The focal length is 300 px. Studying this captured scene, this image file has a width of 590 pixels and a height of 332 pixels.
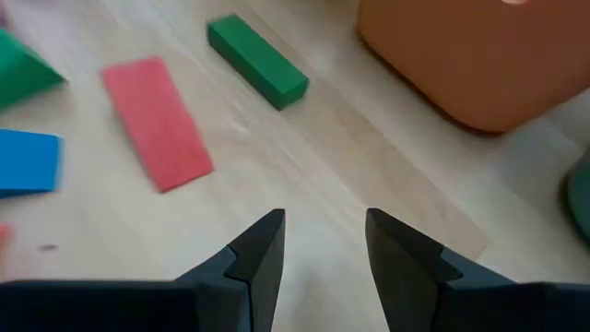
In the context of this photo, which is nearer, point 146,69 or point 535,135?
point 146,69

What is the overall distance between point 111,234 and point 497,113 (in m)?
0.225

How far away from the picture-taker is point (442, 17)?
0.572 feet

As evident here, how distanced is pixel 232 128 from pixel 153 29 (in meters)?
0.096

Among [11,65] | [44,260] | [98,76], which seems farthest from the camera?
[98,76]

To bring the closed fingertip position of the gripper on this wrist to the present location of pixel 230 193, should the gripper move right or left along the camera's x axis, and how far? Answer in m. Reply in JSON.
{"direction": "left", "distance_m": 0.044}

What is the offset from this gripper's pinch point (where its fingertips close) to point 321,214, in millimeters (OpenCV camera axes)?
(2, 6, 46)

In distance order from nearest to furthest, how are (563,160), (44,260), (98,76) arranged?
(44,260) < (98,76) < (563,160)

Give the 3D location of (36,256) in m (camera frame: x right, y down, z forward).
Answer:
(-0.104, 0.036, 0.118)

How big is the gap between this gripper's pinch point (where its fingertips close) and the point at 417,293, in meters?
0.046

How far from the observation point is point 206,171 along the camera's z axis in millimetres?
152

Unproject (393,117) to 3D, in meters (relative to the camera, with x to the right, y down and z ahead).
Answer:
(0.066, -0.033, 0.204)

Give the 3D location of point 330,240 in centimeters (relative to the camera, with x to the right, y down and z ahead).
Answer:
(1.7, 3.7, 14.9)

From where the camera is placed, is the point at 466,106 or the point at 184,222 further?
the point at 466,106

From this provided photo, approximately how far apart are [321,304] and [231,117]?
0.364 feet

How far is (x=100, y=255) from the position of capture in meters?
0.123

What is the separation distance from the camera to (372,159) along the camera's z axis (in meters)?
0.181

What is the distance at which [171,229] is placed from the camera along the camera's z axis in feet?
0.443

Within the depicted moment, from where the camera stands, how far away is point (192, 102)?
175 millimetres

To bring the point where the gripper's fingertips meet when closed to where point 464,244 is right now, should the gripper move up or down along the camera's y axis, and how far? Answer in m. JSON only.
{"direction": "down", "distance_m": 0.025}

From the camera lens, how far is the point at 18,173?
0.412 ft

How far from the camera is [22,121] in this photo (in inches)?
5.77

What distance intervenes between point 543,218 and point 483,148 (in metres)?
0.056

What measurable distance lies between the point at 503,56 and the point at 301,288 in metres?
0.162

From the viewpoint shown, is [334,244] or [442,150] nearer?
[334,244]

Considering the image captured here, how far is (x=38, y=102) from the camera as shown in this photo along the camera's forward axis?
0.504 feet
